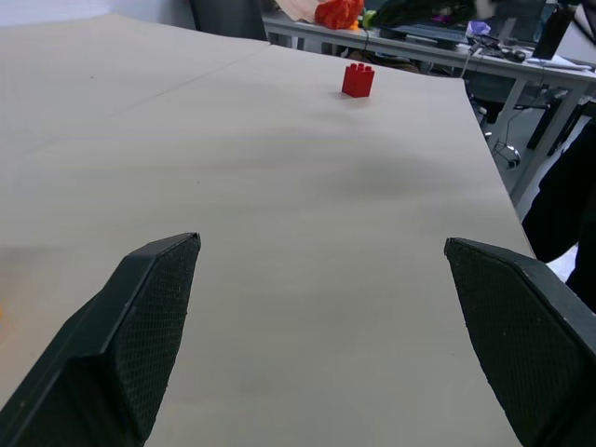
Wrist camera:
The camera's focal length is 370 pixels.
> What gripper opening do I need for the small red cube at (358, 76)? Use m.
0.039 metres.
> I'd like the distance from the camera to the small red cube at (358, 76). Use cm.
52.1 centimetres.
